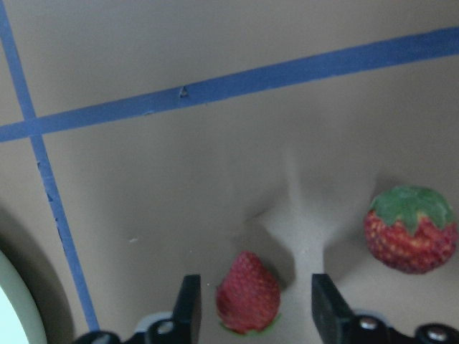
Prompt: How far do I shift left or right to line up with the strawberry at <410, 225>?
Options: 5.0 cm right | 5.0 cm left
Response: 5.0 cm right

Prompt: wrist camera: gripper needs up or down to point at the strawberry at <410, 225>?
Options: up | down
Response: up

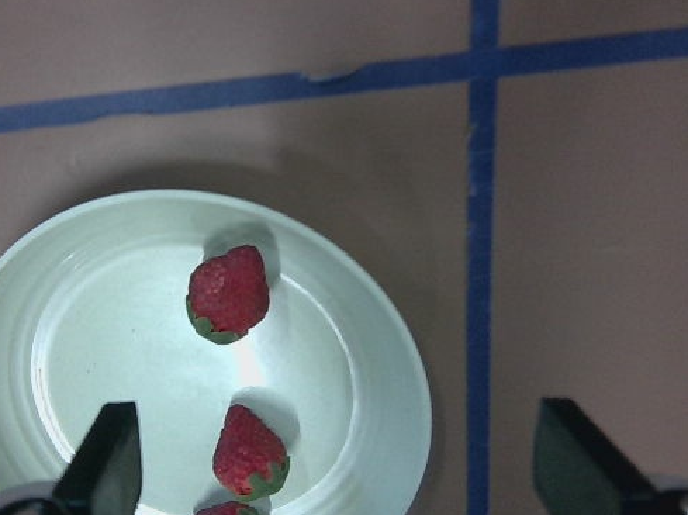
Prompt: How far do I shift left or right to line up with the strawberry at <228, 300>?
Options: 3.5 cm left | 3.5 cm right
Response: 3.5 cm left

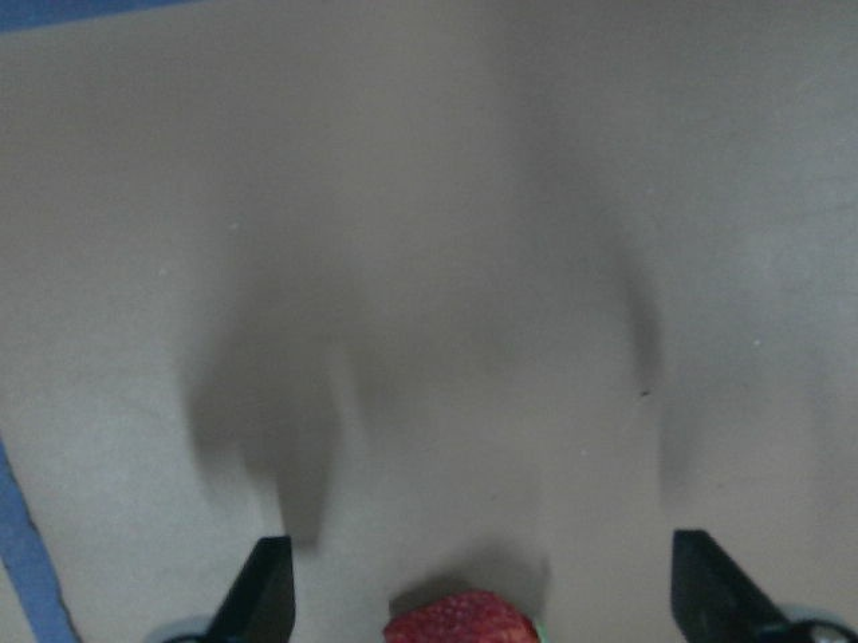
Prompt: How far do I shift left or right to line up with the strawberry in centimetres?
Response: 0.3 cm left.

